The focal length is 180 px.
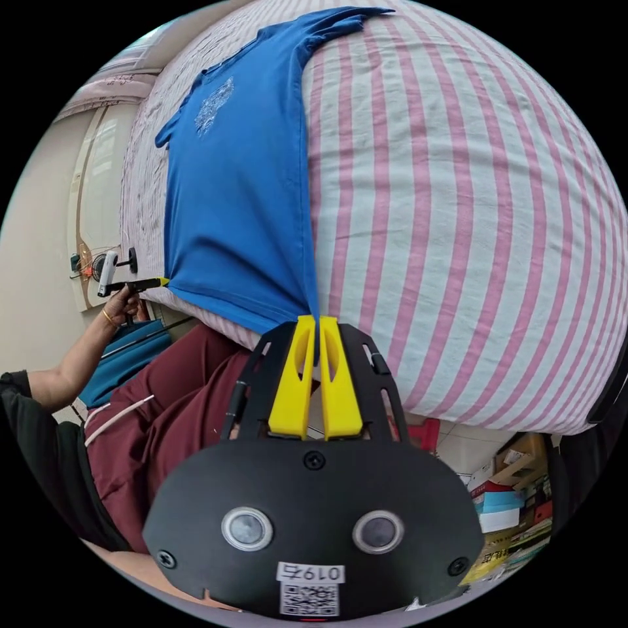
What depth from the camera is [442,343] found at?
155 millimetres

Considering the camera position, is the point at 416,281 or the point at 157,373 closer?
the point at 416,281

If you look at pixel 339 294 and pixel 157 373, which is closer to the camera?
pixel 339 294

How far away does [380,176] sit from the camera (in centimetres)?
14.2

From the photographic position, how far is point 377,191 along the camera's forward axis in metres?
0.149

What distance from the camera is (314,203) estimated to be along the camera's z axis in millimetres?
188

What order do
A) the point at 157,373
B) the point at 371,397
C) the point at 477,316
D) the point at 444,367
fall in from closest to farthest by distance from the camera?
the point at 371,397
the point at 477,316
the point at 444,367
the point at 157,373

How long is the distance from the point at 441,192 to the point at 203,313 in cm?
49.5

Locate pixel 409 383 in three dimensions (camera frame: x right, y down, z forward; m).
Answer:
(0.107, 0.075, 0.185)

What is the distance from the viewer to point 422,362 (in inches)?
6.71

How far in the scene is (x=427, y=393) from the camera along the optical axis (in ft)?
0.575

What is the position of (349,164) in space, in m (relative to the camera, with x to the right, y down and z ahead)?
(0.036, -0.163, 0.153)

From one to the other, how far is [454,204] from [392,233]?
0.067m

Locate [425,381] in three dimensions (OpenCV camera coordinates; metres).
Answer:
(0.121, 0.069, 0.173)

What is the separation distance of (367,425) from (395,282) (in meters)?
0.143

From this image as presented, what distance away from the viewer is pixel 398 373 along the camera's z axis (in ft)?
0.616

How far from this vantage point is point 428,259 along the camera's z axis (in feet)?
0.471

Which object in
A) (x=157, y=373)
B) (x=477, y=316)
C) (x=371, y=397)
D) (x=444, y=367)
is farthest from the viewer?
(x=157, y=373)

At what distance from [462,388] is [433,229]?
166 mm

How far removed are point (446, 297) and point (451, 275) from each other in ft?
0.071

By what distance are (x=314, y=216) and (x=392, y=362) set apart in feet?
0.617

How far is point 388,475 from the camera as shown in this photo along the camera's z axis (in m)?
0.039

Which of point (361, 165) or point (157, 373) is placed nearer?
point (361, 165)
